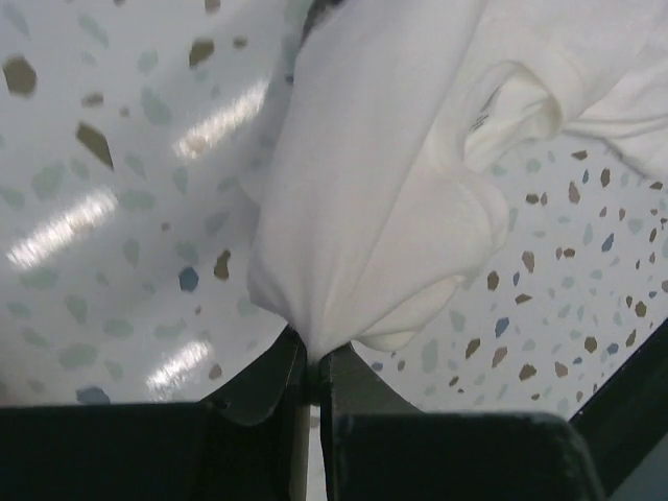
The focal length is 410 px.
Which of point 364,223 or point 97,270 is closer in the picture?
point 364,223

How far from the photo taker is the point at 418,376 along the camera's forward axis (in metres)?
0.320

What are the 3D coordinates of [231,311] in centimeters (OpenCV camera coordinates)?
(-7.1, 3.7, 26.2)

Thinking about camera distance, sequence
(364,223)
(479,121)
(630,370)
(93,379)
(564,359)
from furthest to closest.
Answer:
(630,370), (564,359), (479,121), (93,379), (364,223)

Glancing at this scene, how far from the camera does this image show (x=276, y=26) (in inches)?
9.67

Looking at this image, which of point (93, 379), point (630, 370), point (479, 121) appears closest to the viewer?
point (93, 379)

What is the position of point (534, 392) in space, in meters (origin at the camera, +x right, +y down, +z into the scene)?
(0.177, 0.127, 0.368)

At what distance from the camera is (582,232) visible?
359 millimetres

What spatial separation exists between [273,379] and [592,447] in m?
0.440

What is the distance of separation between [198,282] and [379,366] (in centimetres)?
14.6

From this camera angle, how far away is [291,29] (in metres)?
0.249

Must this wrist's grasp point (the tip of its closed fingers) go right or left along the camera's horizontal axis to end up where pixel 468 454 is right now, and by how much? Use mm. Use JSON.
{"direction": "right", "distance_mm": 18}

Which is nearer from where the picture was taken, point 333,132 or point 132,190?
point 333,132

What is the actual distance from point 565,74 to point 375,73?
204 millimetres

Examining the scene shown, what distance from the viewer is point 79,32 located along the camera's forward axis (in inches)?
8.37

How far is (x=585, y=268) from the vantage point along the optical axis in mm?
367

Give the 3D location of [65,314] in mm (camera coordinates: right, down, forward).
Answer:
(-157, 35, 229)

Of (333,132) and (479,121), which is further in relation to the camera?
(479,121)

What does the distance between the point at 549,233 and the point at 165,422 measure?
0.369 metres

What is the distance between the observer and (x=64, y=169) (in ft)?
0.719

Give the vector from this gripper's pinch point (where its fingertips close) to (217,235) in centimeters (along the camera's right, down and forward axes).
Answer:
(-6.8, -3.6, 10.4)

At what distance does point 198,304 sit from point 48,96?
0.138m

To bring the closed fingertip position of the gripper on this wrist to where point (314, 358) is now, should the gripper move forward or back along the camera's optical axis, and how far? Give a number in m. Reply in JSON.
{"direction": "back", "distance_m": 0.047}

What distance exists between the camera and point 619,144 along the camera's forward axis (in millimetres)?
351

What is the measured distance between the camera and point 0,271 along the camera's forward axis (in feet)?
0.709

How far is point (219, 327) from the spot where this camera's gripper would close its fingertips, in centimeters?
13.4
